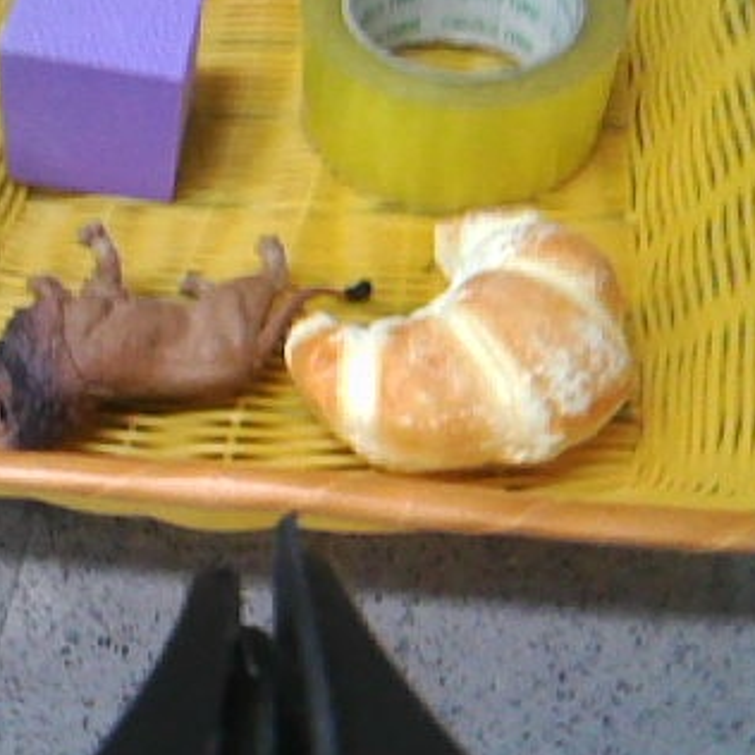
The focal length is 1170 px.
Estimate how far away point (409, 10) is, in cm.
44.6
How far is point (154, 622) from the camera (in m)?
0.32
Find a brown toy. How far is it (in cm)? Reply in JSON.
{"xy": [101, 345], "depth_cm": 33.3}
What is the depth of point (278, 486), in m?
0.27
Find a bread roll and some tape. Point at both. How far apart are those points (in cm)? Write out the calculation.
Bread roll: pixel (505, 371), depth: about 30.4 cm
Tape: pixel (431, 137), depth: about 38.1 cm
Gap across the image: about 7.3 cm
Depth gap = 38.1 - 30.4 = 7.7 cm
Distance = sqrt(gap across the image^2 + depth gap^2) = sqrt(7.3^2 + 7.7^2) = 10.6 cm
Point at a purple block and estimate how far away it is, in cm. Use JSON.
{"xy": [101, 34], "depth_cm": 37.7}
